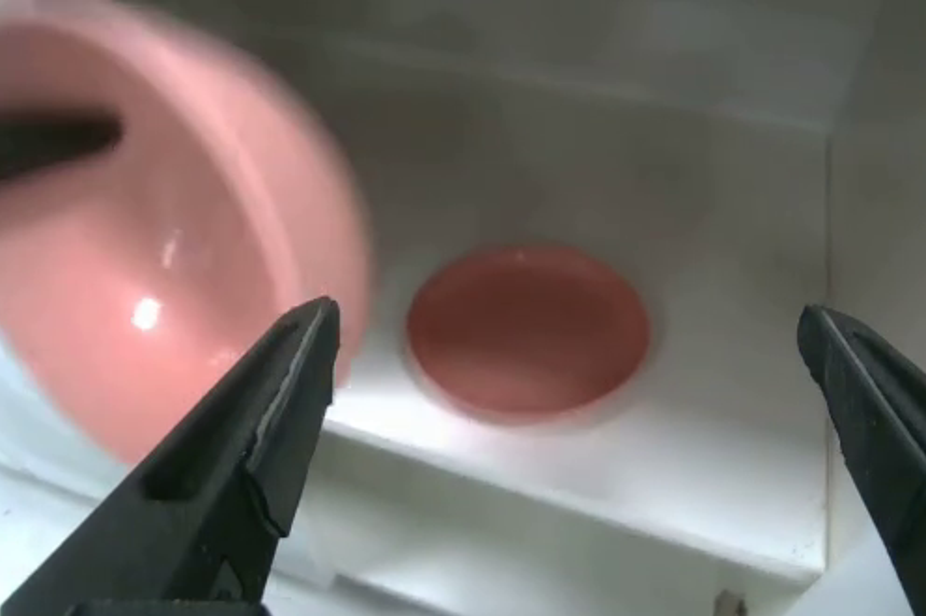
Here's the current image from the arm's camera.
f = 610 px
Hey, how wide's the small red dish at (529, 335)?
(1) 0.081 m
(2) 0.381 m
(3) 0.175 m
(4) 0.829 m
3

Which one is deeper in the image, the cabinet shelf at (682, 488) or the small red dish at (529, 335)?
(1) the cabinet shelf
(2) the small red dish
2

